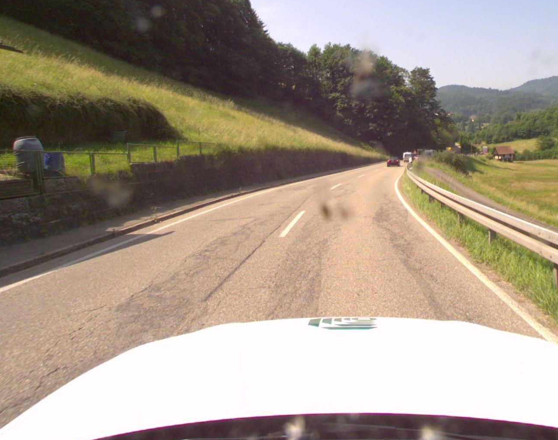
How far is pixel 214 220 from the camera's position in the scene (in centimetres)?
1142

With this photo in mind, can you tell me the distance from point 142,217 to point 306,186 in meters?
12.0

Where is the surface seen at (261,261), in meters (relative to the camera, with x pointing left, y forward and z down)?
(0.22, 6.69, 0.59)

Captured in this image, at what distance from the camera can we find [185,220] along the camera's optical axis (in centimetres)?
1178

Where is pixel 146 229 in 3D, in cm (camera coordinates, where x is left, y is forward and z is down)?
(302, 1054, 17)

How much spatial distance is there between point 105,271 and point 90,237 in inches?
121

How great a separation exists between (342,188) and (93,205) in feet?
38.7

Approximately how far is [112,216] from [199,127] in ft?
49.0

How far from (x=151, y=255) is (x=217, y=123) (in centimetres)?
2148

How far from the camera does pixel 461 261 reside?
19.3 ft

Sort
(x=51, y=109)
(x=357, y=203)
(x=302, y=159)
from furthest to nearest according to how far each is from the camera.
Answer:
(x=302, y=159), (x=51, y=109), (x=357, y=203)

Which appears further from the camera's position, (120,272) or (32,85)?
(32,85)

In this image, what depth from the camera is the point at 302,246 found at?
754 cm

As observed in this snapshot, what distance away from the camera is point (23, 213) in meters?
8.99

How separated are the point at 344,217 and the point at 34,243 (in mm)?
6480

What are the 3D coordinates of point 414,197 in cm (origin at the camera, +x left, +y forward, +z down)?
(-457, 1362, -75)

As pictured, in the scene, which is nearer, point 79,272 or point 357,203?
point 79,272

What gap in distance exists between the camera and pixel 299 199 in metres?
15.6

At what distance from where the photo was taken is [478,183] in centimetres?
4363

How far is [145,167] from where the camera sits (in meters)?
14.6

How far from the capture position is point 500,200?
35558 millimetres

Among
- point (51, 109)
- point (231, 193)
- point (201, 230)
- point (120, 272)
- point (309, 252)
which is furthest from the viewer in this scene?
point (231, 193)

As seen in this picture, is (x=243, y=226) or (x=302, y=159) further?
(x=302, y=159)
